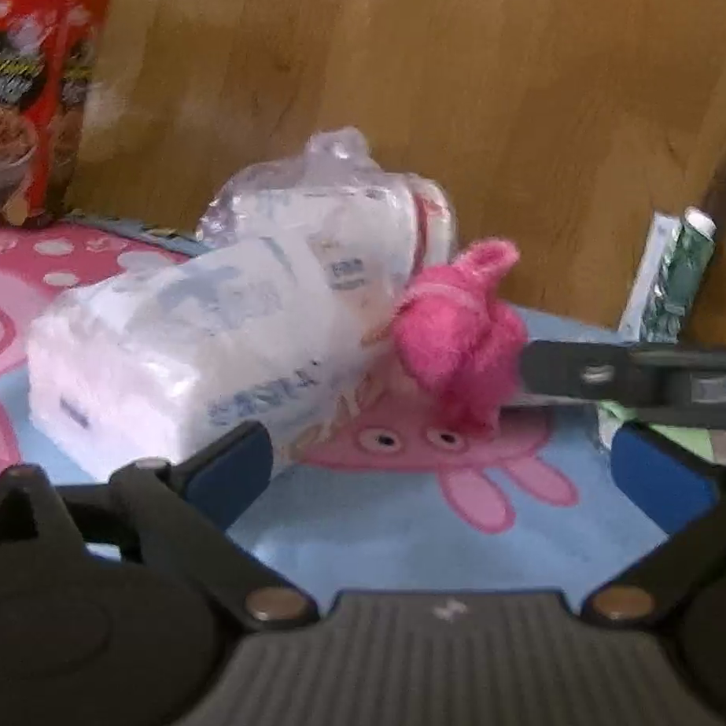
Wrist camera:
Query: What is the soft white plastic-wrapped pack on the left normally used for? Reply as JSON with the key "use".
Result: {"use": "wiping and cleaning"}
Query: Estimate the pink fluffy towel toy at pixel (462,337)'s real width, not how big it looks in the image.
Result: Around 5.8cm.
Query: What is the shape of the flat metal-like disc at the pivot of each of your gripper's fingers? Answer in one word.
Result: Round
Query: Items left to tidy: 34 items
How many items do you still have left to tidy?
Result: You have 34 items left to tidy.
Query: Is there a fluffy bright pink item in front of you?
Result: Yes, there is a fluffy bright pink item in front of you.
